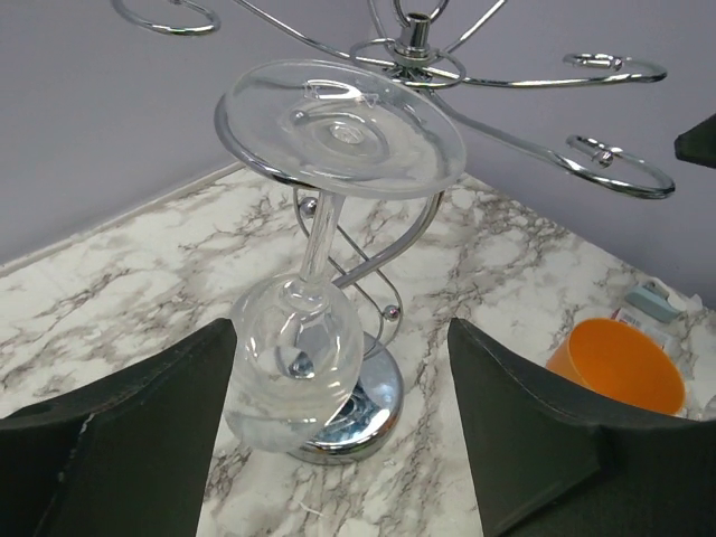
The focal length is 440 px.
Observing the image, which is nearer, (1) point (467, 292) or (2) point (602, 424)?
(2) point (602, 424)

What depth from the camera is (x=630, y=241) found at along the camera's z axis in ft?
2.260

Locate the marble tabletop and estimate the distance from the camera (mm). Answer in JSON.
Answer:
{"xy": [123, 302], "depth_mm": 466}

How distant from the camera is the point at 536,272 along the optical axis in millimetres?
617

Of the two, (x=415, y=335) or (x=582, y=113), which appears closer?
(x=415, y=335)

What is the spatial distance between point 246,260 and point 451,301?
0.259 meters

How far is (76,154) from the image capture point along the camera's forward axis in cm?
48.0

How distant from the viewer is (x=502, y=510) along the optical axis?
9.5 centimetres

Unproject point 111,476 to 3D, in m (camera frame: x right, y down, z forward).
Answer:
(-0.044, 0.035, 0.076)

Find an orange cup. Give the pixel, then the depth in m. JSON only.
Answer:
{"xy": [615, 364], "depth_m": 0.350}

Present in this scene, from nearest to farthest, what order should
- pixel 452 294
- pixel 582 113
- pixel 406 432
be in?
pixel 406 432
pixel 452 294
pixel 582 113

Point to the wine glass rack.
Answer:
[416, 45]

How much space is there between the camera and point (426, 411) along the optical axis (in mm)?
441

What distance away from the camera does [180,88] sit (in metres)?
0.539

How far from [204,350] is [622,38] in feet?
2.228

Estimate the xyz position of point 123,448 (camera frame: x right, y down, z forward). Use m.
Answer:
(-0.044, 0.032, 0.079)

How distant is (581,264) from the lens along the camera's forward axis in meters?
0.646

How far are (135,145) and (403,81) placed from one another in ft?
1.455

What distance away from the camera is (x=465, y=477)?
15.84 inches

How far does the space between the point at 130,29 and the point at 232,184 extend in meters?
0.227
